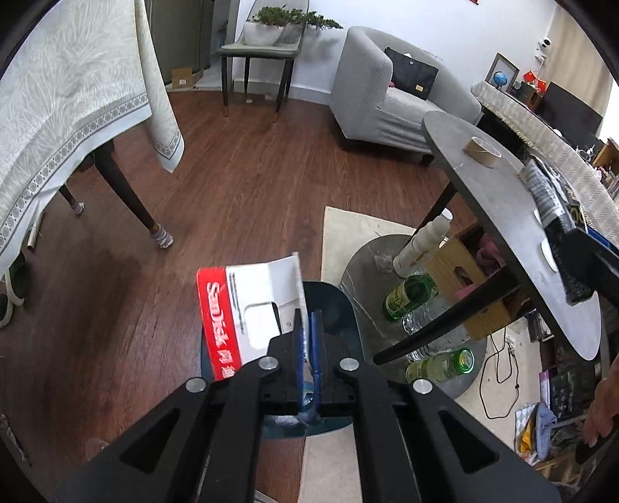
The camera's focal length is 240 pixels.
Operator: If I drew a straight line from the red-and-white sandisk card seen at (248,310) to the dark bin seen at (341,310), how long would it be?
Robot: 26.4 cm
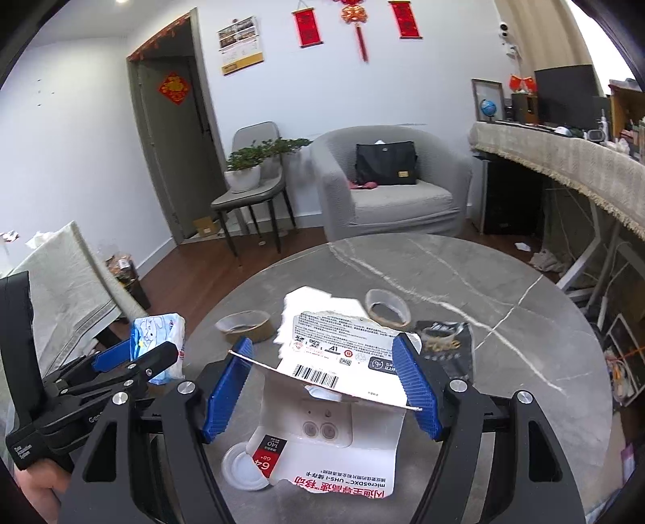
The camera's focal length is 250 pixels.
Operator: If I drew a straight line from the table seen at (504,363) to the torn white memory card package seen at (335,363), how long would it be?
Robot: 16.9 cm
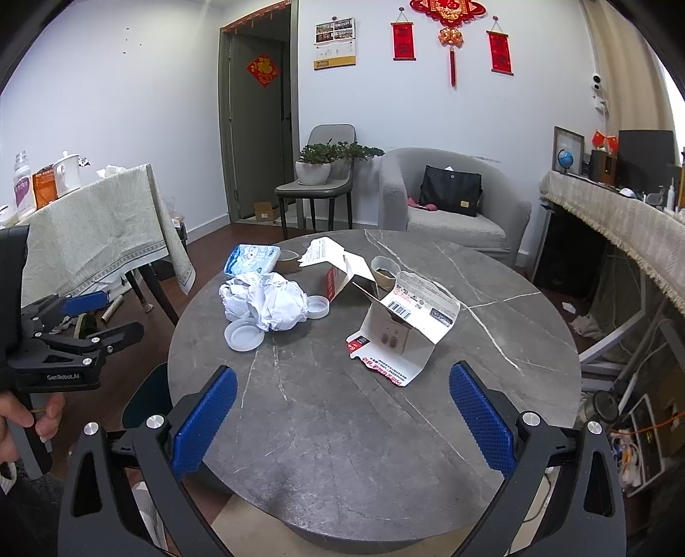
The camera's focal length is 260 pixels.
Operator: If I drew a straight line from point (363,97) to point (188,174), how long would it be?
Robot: 152.2 cm
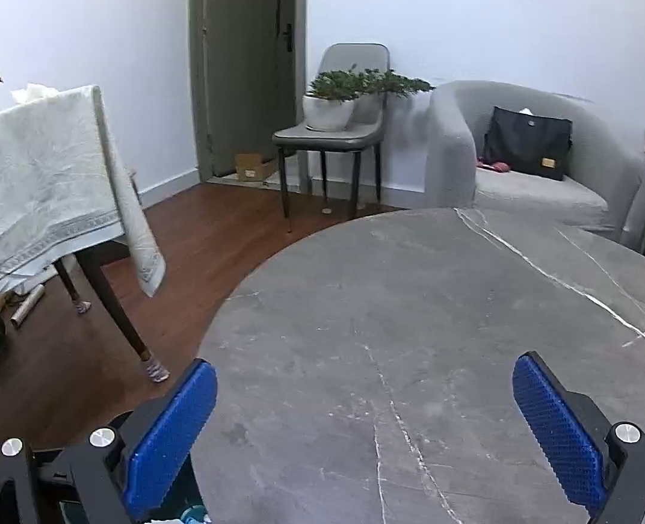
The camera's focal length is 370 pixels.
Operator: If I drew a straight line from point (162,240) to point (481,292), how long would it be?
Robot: 162.8 cm
